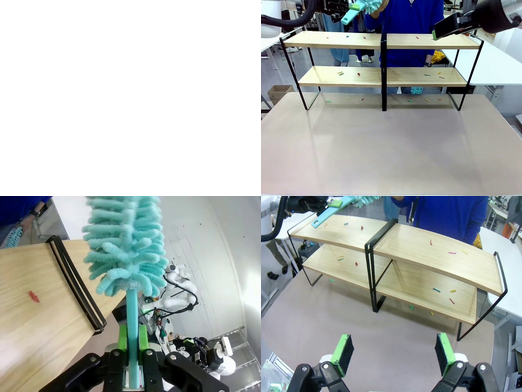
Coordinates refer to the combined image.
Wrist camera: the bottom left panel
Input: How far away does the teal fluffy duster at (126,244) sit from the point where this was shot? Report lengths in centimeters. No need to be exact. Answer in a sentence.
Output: Seen from the camera, the teal fluffy duster at (126,244) lies at a depth of 10 cm.
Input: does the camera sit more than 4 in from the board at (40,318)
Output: yes
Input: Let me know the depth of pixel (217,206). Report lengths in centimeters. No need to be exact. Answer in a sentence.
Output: Seen from the camera, pixel (217,206) lies at a depth of 222 cm.
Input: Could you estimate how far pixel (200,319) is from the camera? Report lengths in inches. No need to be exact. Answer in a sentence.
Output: From where the picture was taken, pixel (200,319) is about 133 in away.
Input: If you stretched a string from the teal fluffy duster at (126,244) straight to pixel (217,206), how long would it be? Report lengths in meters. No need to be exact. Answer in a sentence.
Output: As the crow flies, the teal fluffy duster at (126,244) to pixel (217,206) is 3.26 m.
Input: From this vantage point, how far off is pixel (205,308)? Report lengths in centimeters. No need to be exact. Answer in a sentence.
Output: Pixel (205,308) lies at roughly 325 cm from the camera.
